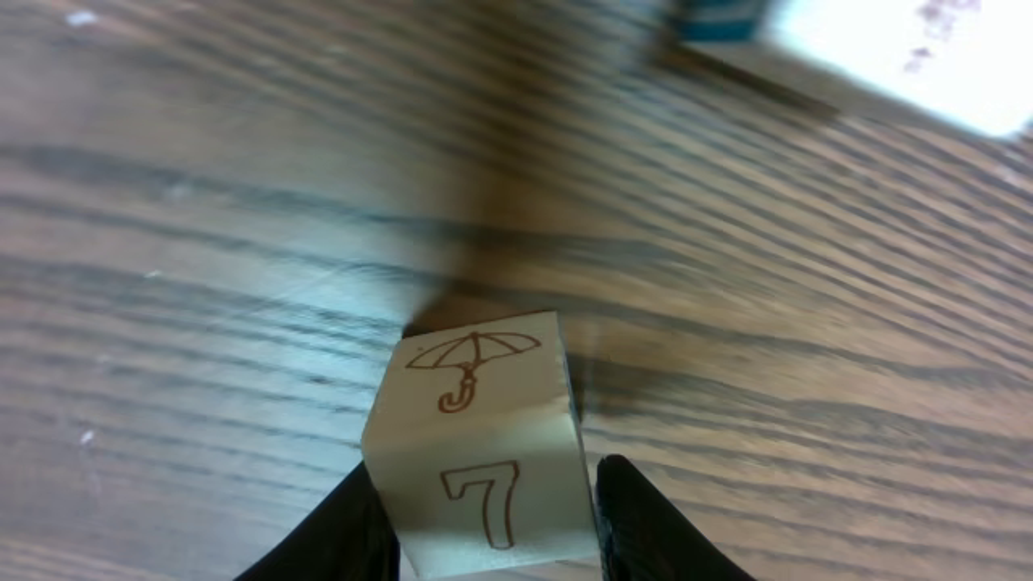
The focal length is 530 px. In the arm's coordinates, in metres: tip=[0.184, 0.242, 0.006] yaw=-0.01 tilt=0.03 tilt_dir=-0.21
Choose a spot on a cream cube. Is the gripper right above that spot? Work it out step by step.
Cream cube: at (481, 434)
Spot straight below the gripper: (510, 480)
Error right in the picture ≈ -0.004 m
Error up in the picture ≈ 0.022 m
Picture right, in the arm's axes = (cos(yaw), sin(yaw)) = (cos(-0.01), sin(-0.01)) = (1.000, -0.010)
Picture up, in the arm's axes = (-sin(yaw), cos(yaw)) = (0.010, 1.000)
Move = error right × picture right + error up × picture up = -0.004 × (1.000, -0.010) + 0.022 × (0.010, 1.000) = (-0.004, 0.022) m
Goal = tip + move = (0.184, 0.242) + (-0.004, 0.022) = (0.180, 0.264) m
Length of the move = √((-0.004)² + 0.022²) = 0.022 m
Lined up (within 0.02 m)? 0.022 ≥ 0.02, so no
